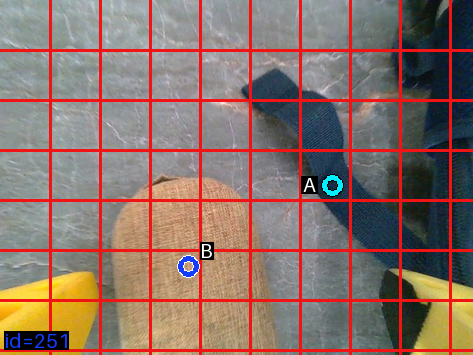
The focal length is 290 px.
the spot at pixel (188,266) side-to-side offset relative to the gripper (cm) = 2 left
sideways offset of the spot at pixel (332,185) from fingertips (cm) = 5 right
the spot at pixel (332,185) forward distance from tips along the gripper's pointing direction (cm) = 8
